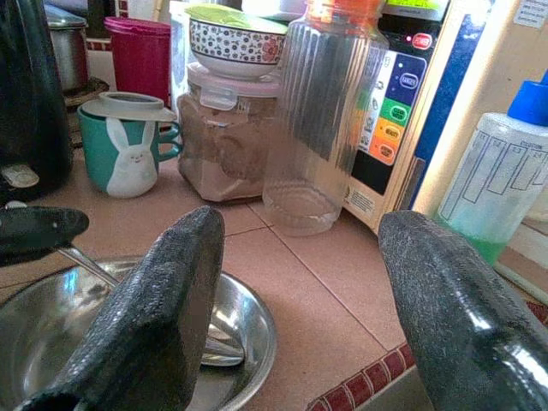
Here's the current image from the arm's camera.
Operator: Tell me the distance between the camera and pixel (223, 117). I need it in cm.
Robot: around 35.4 cm
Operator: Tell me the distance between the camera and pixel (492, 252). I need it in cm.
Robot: around 28.5 cm
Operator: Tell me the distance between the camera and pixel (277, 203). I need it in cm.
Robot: around 38.8 cm
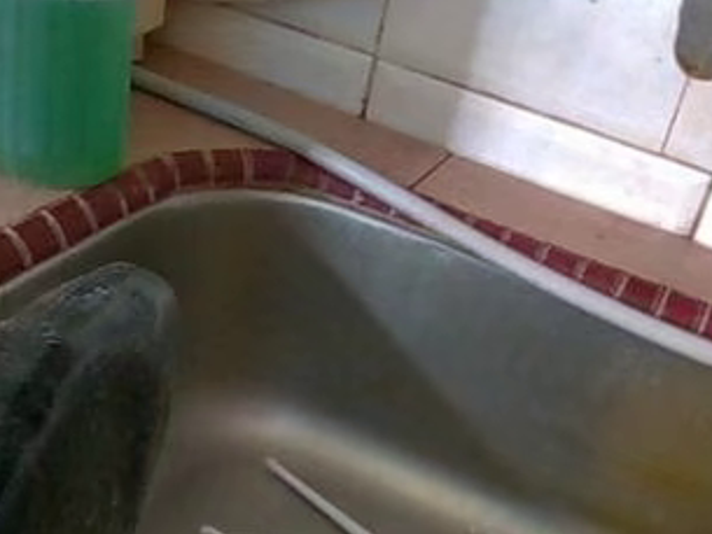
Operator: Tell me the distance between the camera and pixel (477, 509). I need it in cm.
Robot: around 48.1 cm
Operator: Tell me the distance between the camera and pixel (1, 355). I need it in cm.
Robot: around 7.3 cm
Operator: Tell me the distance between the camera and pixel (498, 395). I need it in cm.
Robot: around 45.5 cm
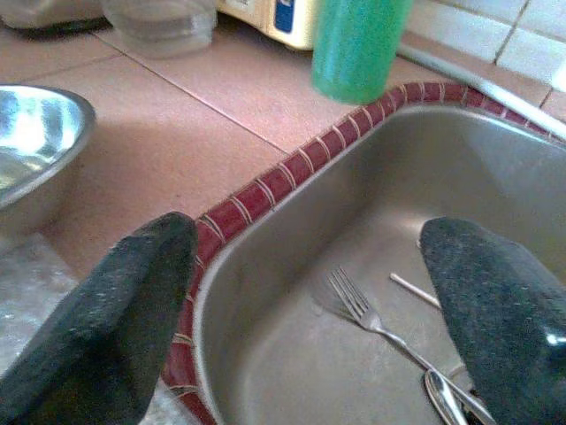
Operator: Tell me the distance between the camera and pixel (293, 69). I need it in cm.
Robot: around 30.2 cm
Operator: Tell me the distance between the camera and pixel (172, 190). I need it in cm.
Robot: around 19.3 cm
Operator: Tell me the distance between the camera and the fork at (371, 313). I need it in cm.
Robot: around 33.0 cm
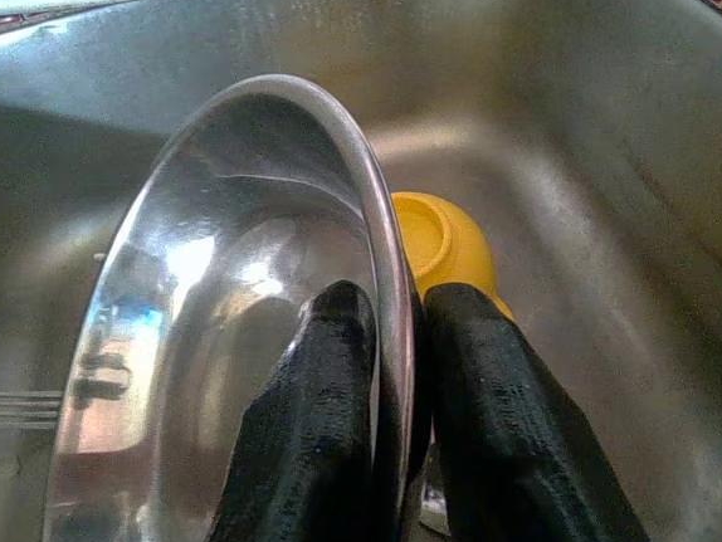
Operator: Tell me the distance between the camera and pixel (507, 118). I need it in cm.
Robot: around 30.8 cm
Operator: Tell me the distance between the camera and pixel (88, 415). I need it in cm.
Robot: around 18.6 cm
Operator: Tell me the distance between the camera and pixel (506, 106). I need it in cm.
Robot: around 30.3 cm
